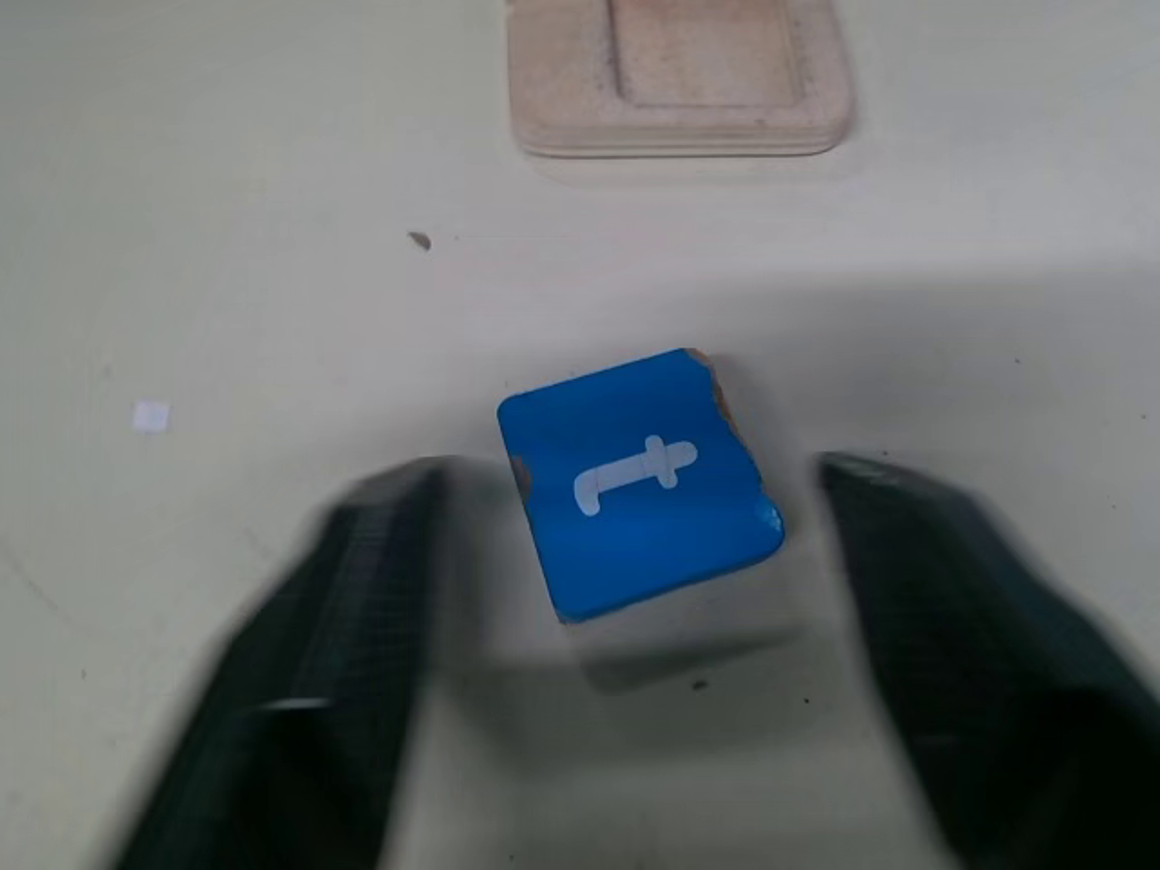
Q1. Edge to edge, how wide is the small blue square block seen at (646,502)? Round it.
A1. Approx. 3 cm.

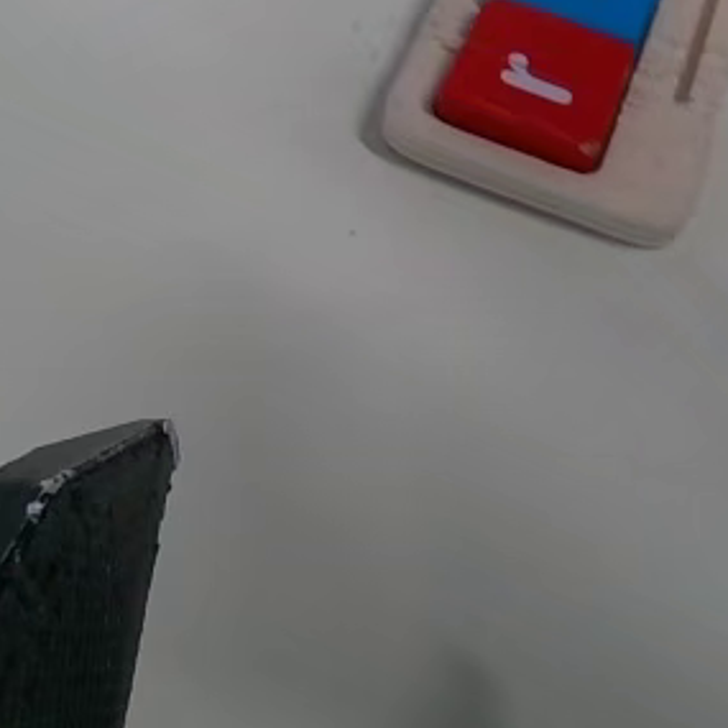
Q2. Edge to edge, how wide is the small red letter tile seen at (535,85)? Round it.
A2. Approx. 3 cm.

